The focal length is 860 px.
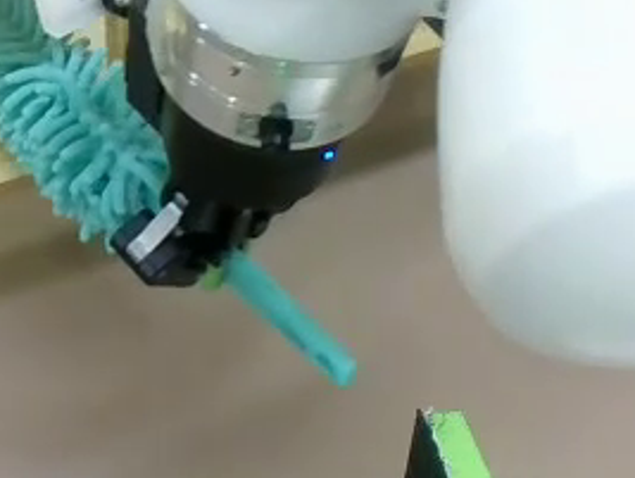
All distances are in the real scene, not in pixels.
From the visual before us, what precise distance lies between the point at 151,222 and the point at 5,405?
0.316m

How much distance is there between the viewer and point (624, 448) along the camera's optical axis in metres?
0.661

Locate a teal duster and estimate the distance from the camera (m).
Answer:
[39, 91], 0.471 m

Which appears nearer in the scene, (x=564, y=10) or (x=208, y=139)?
(x=564, y=10)

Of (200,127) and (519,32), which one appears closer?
(519,32)

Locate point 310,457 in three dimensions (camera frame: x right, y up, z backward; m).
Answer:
(-0.002, -0.160, -0.621)

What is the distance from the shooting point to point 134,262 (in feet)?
1.190

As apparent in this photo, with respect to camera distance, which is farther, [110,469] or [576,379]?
[576,379]

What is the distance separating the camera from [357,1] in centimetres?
23.2

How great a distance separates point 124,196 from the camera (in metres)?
0.453

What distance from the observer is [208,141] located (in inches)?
12.14

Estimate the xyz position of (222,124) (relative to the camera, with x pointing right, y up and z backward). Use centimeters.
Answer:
(-3.2, 3.9, -29.0)

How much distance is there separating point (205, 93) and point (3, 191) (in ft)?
0.967

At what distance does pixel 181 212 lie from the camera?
360mm

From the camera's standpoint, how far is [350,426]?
2.097 ft

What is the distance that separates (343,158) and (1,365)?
35.0cm

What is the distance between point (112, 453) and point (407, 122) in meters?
0.412

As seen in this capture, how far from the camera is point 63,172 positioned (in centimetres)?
45.9
